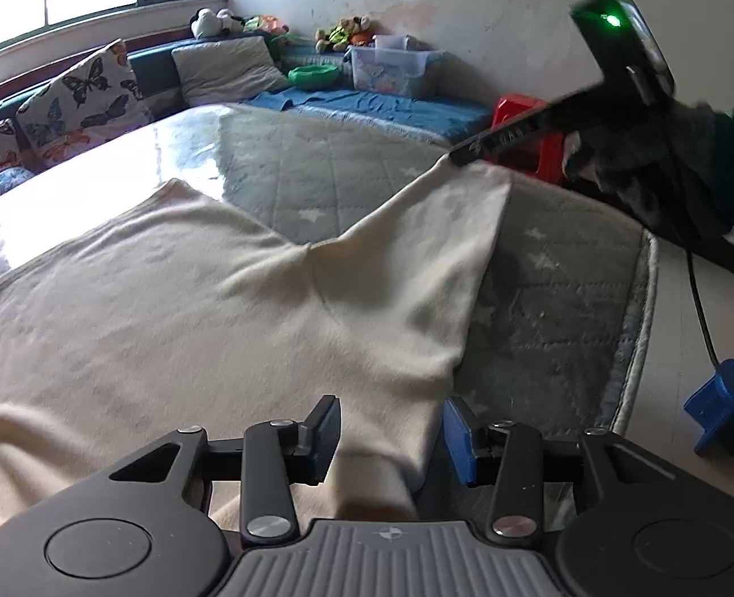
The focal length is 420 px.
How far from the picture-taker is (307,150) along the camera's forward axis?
1.485 feet

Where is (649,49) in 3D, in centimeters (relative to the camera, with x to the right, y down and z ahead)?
(17.8, -16.2, 18.8)

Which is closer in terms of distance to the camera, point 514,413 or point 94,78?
point 514,413

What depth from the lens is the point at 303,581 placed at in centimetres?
5.0

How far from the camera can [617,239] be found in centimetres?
32.5

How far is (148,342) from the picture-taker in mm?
213

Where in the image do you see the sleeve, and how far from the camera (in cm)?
[446,222], 31.7 cm

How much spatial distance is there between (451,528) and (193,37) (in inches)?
116.57

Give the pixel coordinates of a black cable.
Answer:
(700, 314)

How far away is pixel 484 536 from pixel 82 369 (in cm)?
22.4

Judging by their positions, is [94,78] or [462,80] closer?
[94,78]

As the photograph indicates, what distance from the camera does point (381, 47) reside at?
180.6 centimetres

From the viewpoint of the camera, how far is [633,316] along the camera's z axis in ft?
0.804

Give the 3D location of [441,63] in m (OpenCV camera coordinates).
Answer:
(0.360, -1.195, 1.871)

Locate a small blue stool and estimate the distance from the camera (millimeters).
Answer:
[730,415], 781 millimeters

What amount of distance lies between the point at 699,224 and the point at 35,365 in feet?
1.476

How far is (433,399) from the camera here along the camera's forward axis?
179 millimetres

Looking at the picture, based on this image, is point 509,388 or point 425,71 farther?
point 425,71

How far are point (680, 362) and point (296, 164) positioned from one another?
4.517ft

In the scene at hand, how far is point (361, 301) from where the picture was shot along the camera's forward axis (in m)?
0.241

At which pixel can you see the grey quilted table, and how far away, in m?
(559, 302), 0.253 m
